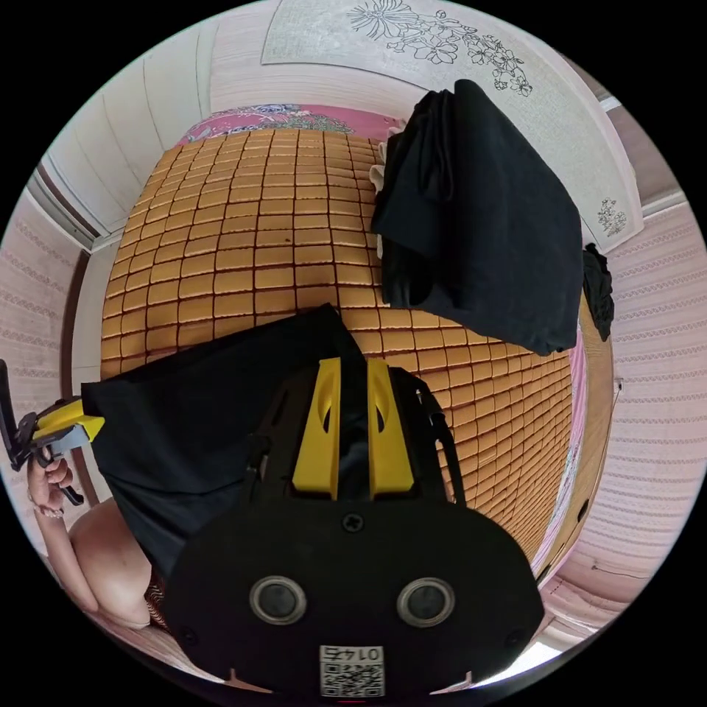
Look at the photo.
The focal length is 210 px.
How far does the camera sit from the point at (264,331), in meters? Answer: 0.187 metres.
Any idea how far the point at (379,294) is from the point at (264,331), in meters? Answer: 0.131 metres.
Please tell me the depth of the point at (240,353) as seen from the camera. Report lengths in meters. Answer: 0.179 metres.
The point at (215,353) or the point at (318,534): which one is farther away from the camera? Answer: The point at (215,353).
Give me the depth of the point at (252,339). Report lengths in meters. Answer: 0.183 metres.
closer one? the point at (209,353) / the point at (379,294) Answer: The point at (209,353).
